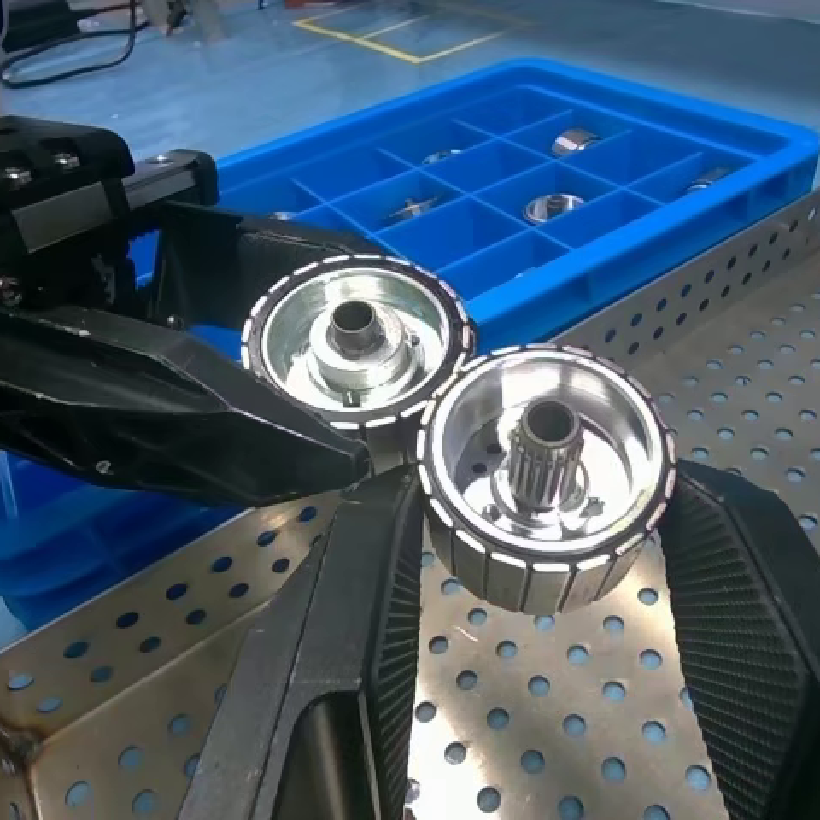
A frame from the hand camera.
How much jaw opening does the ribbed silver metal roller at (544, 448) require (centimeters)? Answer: 3.5 centimetres
